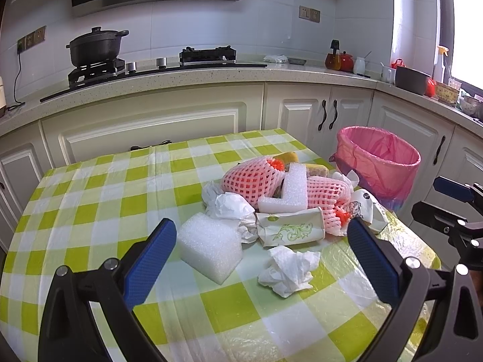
(1) Which way, right or left, should the black pot seen at (411, 80) be shifted to be centred horizontally in the image?
Solution: Left.
(2) the move from the white tissue seen at (288, 275) to the black pot seen at (411, 80) in camera left/right, up/down, forward/back? Use metres.
Solution: 0.619 m right, 0.481 m up, 0.475 m forward.
(3) Which horizontal direction in the frame leads the crushed paper cup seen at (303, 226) to the white foam block seen at (209, 245)?
Solution: Left.
(4) The black pot seen at (411, 80) stays where it is. Does the white foam block seen at (209, 245) need to move up or down in the image to get there?
Solution: Up.
(5) camera-relative depth of the crushed paper cup versus the black pot seen at (411, 80): farther or closer?
Solution: Closer.
